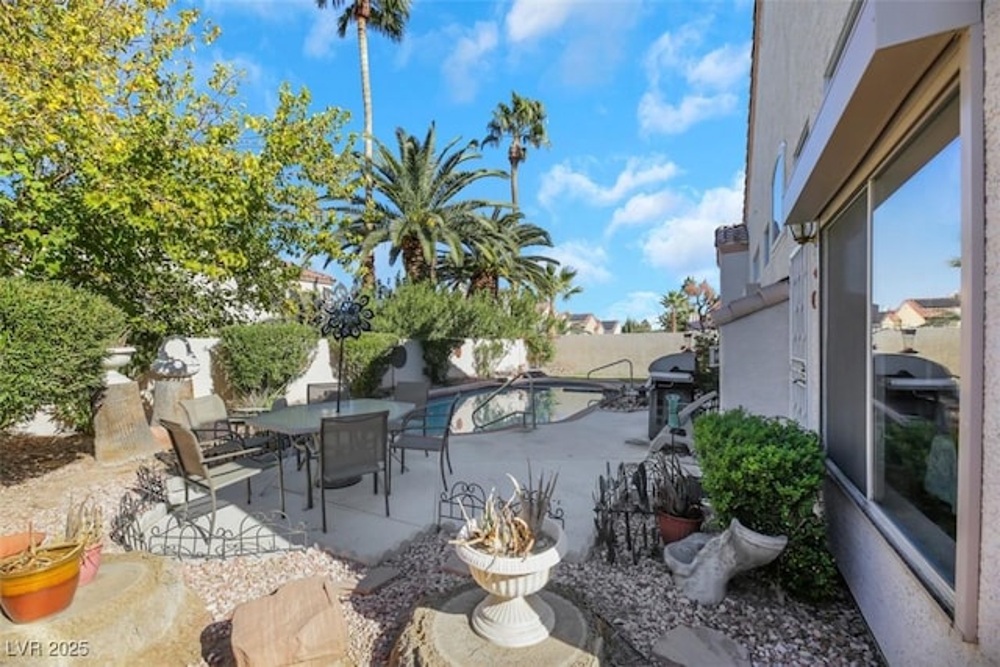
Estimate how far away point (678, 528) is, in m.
3.770
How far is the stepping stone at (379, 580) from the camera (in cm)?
352.0
